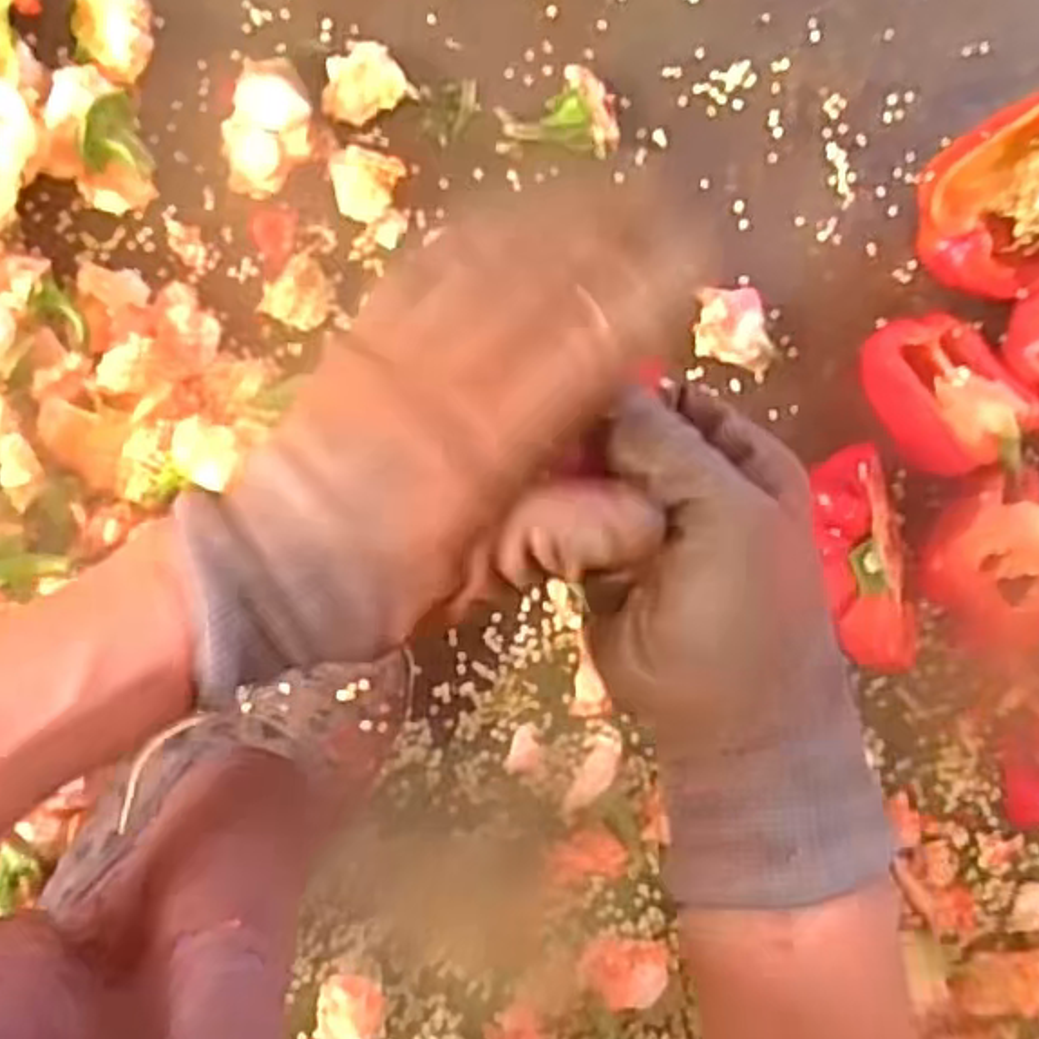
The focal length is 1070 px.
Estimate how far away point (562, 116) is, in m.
0.487
